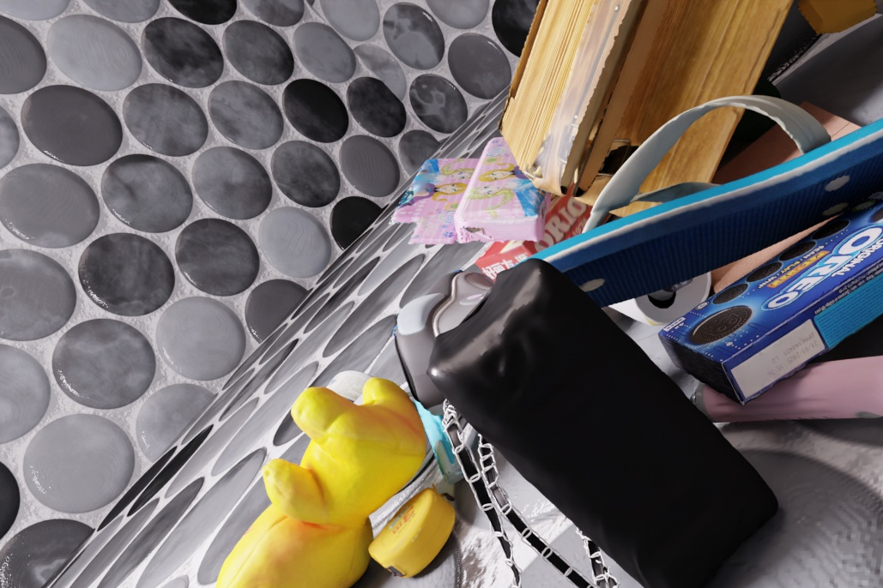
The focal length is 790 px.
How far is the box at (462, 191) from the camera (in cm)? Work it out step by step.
Opposite edges: (400, 199), (549, 199)
Real size: about 15.3 cm
Apparent size = 549 - 400 = 149 px
Distance from the camera = focal length * real size / apparent size = 790 * 15.3 / 149 = 81.1 cm
